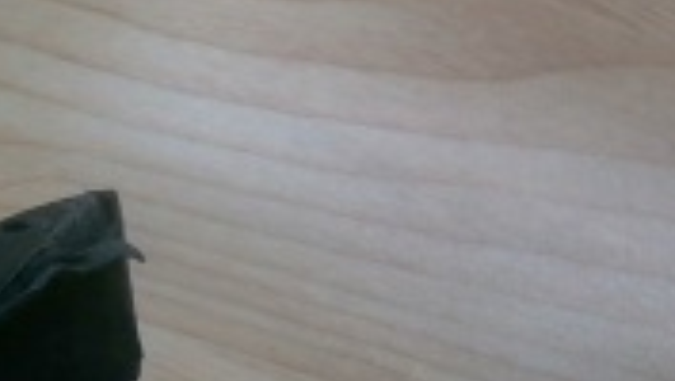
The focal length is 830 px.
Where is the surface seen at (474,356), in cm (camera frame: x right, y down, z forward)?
(2.3, 2.8, 13.8)

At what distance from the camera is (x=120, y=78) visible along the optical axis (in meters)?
0.162

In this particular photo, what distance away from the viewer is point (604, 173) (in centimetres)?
14.5

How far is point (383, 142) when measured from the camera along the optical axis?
0.152 m

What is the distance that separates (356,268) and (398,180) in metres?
0.017

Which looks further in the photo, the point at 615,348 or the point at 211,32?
the point at 211,32

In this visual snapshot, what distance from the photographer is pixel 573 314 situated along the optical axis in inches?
5.45

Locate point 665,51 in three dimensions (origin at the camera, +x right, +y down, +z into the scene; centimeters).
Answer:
(6.3, -2.7, 15.1)

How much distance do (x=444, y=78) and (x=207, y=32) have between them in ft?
0.150

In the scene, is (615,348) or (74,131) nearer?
(615,348)

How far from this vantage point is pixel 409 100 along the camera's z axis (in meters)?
0.154

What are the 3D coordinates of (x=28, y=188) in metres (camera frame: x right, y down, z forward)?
(-0.053, 0.000, 0.157)

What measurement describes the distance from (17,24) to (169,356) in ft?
0.234

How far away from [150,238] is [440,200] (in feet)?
0.167

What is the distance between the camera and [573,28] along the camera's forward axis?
0.507 ft

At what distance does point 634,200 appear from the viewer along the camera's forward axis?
143 mm

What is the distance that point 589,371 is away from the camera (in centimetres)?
13.5

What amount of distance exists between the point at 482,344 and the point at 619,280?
0.027 metres

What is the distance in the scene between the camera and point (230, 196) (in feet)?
0.499
